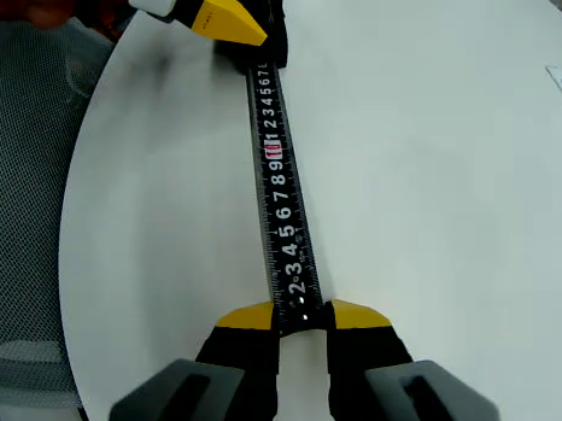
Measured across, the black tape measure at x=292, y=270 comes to 2 centimeters.
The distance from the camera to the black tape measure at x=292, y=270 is 11 centimeters.
